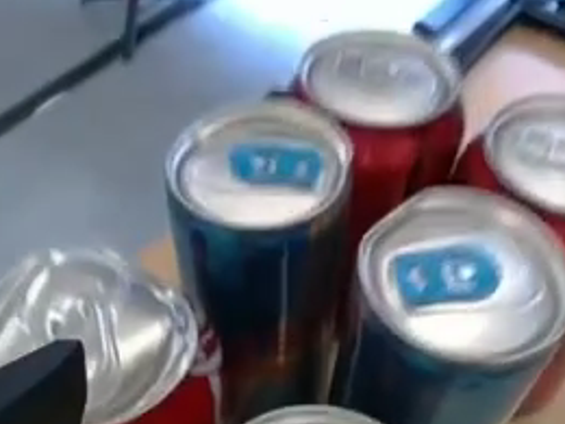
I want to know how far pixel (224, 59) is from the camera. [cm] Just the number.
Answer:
214.2
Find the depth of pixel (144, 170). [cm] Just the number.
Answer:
179.8
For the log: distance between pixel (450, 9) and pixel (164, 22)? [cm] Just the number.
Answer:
93.9
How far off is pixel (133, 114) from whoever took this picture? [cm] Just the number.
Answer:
195.3
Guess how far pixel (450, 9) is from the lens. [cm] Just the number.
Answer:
236.2
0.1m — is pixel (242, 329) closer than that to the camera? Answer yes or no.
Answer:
No.
